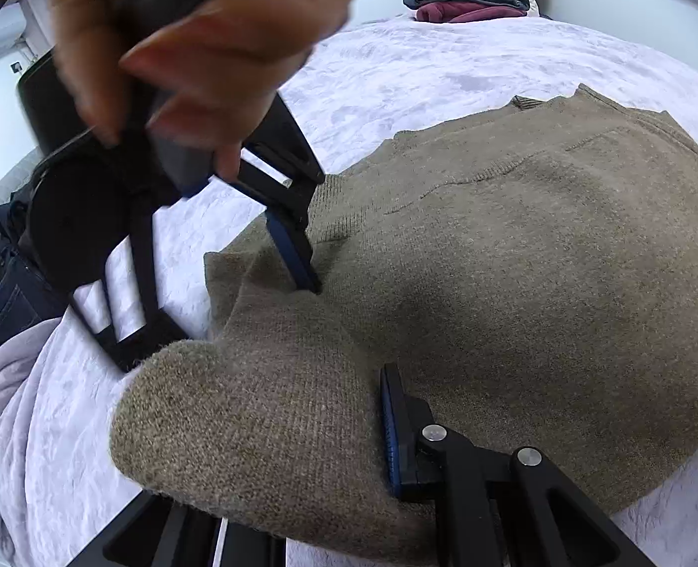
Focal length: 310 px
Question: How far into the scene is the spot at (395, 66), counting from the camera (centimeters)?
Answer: Roughly 39.0 cm.

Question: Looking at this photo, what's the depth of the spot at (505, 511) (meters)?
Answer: Roughly 0.057 m.

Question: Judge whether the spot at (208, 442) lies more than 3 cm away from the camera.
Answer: Yes.

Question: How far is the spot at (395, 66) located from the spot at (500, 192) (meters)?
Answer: Roughly 0.360 m.

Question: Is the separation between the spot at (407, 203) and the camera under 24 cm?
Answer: Yes.

